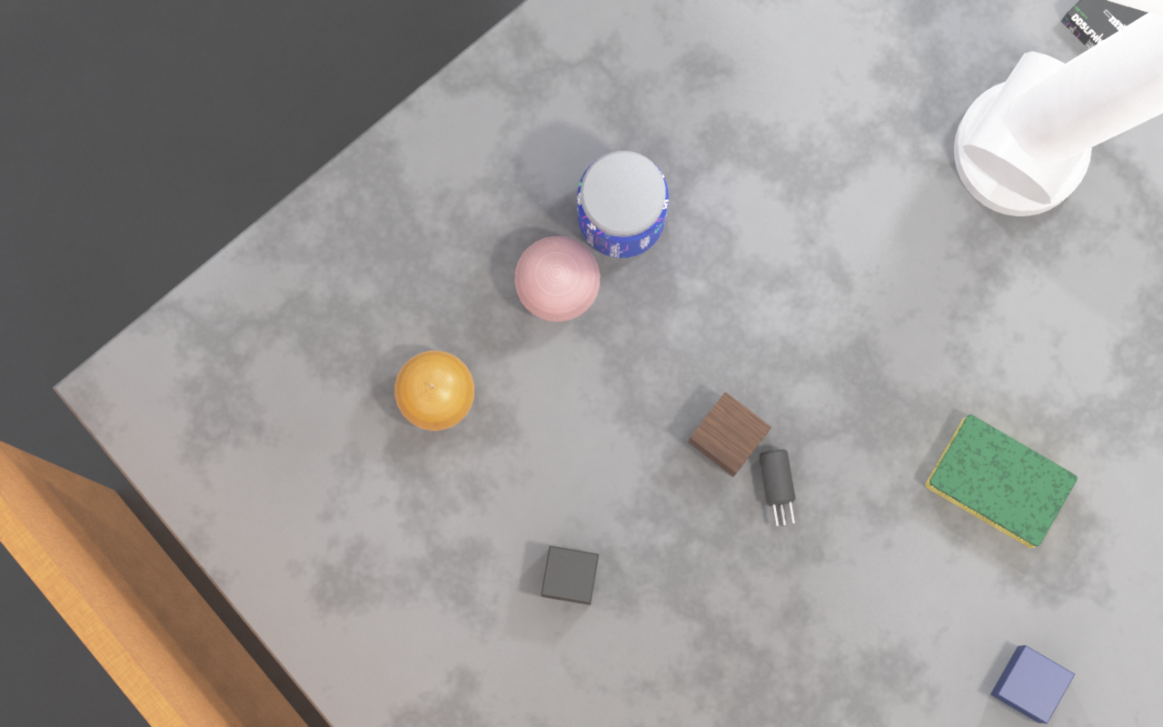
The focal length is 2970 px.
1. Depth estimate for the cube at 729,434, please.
2.30 m.
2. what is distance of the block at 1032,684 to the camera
2.28 m.
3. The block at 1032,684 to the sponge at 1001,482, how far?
0.16 m.
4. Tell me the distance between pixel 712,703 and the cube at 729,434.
0.21 m.
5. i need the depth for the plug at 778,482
2.31 m.
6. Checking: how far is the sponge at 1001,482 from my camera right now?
2.30 m.
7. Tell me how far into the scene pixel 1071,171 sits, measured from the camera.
2.26 m.
